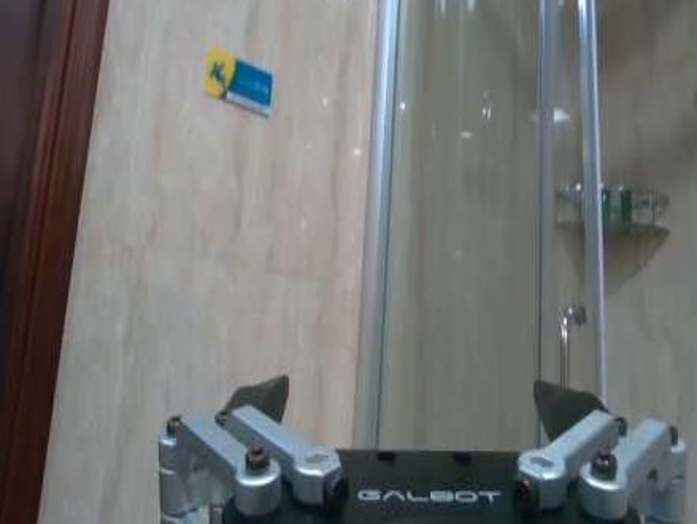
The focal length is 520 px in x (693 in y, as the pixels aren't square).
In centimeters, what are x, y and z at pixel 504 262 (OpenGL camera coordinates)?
(26.4, -0.1, -85.9)

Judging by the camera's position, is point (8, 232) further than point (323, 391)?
No

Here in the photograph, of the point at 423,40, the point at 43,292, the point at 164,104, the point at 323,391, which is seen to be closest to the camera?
the point at 43,292

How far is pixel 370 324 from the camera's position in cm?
102.2

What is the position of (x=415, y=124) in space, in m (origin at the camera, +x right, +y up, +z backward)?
(0.141, 0.215, -1.064)

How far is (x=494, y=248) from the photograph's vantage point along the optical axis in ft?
2.875

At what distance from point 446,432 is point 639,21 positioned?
1182mm

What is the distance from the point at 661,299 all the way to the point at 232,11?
1227 mm

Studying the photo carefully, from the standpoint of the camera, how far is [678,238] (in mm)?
1340

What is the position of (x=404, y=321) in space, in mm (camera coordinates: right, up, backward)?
(112, -87, -1019)

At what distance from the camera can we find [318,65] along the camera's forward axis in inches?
39.64

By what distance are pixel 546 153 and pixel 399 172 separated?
33.5 centimetres

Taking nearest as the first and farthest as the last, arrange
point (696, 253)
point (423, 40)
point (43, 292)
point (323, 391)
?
point (43, 292)
point (323, 391)
point (423, 40)
point (696, 253)

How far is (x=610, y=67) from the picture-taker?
4.913ft

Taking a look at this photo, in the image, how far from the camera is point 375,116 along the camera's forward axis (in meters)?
1.066

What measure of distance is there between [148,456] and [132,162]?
336 mm

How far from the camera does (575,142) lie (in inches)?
29.80

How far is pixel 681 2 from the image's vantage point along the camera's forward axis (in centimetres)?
137.4

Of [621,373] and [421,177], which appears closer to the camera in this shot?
[421,177]

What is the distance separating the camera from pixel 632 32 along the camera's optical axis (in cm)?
149.1

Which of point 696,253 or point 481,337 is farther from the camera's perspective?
point 696,253

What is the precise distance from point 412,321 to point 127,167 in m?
0.539

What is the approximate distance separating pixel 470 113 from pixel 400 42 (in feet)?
0.711
